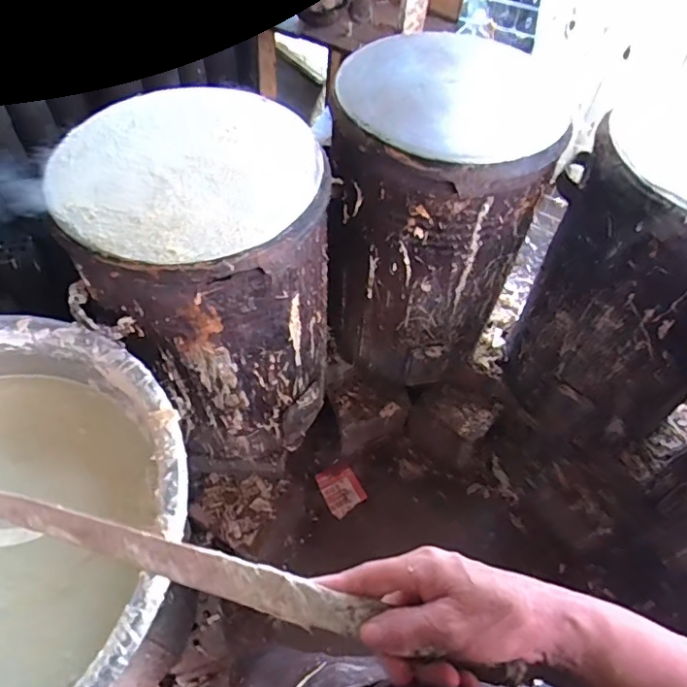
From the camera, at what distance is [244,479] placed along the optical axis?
47.33 inches

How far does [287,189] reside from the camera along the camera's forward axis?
0.726 meters

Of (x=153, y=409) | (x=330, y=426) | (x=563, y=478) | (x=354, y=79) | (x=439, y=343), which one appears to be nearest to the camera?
(x=153, y=409)

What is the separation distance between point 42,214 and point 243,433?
1.733 ft

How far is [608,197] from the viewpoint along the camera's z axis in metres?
0.815

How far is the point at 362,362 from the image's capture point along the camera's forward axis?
125.1 centimetres

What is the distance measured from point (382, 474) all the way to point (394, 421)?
0.487 feet

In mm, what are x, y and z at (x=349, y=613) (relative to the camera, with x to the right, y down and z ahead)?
(4, 171, 342)

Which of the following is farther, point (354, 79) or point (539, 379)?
point (539, 379)

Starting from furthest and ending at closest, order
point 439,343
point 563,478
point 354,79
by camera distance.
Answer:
point 563,478, point 439,343, point 354,79

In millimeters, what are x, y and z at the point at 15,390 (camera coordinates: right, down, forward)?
(-483, 69, 797)

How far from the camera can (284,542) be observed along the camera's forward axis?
1280 mm

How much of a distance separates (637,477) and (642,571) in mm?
187

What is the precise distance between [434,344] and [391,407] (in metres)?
0.260

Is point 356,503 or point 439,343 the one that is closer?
point 439,343

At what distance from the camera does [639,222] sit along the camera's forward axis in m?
0.782

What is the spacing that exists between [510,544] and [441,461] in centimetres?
26.2

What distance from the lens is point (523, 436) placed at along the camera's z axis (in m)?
1.415

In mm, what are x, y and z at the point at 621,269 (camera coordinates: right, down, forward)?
(435, -116, 847)

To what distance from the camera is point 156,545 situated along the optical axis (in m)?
0.364

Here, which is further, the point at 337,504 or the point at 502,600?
the point at 337,504

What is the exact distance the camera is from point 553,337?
41.74 inches

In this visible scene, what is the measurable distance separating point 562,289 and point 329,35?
2.889 feet
